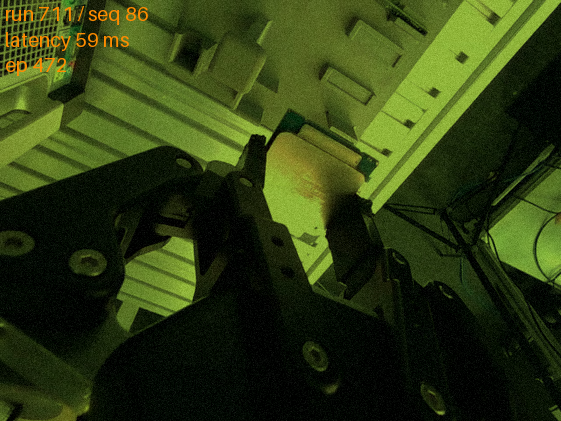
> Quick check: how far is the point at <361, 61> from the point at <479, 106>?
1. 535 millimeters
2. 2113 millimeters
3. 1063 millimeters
3. 1063 millimeters
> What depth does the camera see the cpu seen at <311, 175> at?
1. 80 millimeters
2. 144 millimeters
2. 144 millimeters
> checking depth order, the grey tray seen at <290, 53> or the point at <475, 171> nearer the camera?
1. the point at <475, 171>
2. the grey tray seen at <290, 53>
2. the grey tray seen at <290, 53>
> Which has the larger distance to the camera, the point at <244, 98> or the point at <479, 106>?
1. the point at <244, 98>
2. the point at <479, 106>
2. the point at <479, 106>
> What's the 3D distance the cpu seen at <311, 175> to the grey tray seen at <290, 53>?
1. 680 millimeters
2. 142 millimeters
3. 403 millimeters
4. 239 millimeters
4. 239 millimeters
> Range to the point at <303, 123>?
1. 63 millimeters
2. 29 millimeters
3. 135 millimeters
3. 135 millimeters
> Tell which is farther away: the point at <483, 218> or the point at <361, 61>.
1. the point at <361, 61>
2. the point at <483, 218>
2. the point at <483, 218>
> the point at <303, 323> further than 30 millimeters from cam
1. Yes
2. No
1. Yes
